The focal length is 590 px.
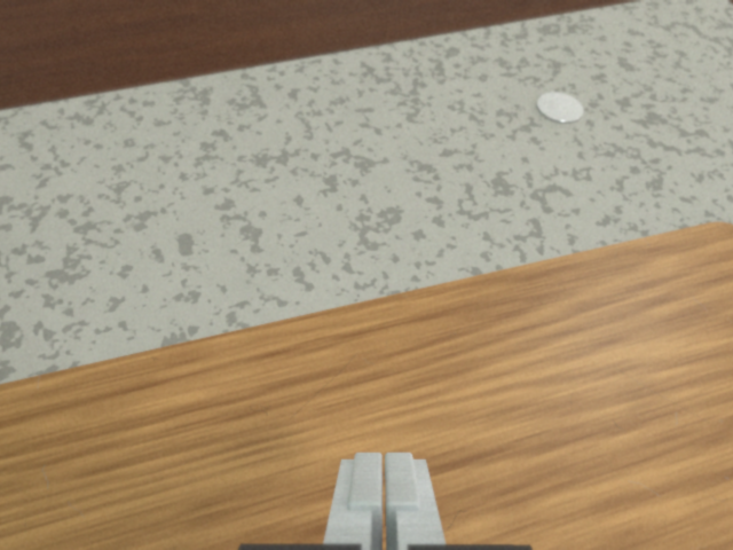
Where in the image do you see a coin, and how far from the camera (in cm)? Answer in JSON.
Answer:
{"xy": [559, 108], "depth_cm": 32.4}

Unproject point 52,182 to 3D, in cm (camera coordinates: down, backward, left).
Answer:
(-4.2, -26.8, 14.3)

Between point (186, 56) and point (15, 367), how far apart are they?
5.700 feet

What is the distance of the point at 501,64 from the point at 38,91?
164.7 cm

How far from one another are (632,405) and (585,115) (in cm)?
17.3

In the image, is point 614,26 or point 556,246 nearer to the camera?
point 556,246

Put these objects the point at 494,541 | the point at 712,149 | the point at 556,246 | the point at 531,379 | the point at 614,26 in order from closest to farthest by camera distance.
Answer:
the point at 494,541, the point at 531,379, the point at 556,246, the point at 712,149, the point at 614,26

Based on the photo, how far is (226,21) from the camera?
188.6 cm

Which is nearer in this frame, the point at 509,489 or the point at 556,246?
the point at 509,489

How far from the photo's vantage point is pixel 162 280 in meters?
0.24

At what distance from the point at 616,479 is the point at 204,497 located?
0.14 meters

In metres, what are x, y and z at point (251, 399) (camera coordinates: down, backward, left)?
(0.044, -0.211, 0.041)

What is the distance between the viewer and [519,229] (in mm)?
270

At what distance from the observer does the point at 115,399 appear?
0.21m

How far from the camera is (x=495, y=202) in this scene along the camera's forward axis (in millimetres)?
280

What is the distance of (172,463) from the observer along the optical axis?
19.5 cm

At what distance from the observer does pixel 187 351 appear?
0.723 ft

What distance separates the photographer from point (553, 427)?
21.2 centimetres
